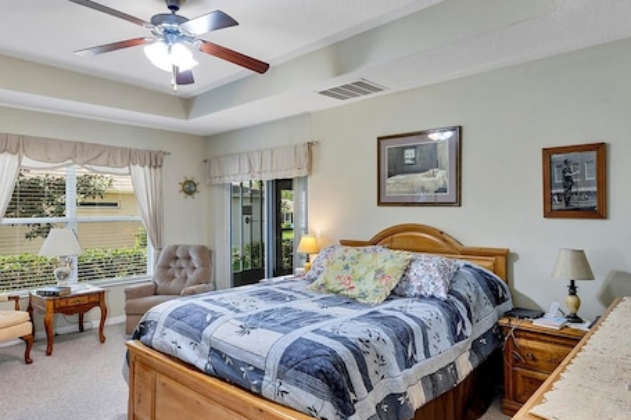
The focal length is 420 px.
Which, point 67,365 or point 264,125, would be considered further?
point 264,125

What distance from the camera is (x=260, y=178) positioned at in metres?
5.21

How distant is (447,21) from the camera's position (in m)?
2.74

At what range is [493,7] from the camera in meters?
2.53

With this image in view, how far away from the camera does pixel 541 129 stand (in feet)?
10.1

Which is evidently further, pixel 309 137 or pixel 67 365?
pixel 309 137

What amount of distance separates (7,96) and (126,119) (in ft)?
3.97

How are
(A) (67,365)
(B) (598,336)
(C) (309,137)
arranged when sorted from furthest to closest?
(C) (309,137), (A) (67,365), (B) (598,336)

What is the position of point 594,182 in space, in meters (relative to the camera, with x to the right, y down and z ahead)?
(1.91, -0.19, 2.84)

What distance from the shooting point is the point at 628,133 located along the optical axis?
2.71m

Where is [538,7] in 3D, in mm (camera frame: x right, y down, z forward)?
(1268, -1150, 2359)

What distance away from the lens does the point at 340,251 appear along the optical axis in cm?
350

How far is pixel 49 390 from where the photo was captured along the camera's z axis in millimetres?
3336

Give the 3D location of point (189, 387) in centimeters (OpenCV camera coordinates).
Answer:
(-67, 94, 226)

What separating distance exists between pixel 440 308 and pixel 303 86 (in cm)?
222

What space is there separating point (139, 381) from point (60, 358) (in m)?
1.96

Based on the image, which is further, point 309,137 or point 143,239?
point 143,239

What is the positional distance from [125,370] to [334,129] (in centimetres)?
295

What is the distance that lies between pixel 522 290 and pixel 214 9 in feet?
9.90

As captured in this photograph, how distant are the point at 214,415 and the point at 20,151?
3.87m

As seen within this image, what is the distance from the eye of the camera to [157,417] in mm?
2478

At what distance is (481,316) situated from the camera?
2.84m

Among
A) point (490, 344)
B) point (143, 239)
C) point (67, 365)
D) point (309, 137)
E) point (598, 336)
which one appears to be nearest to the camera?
point (598, 336)
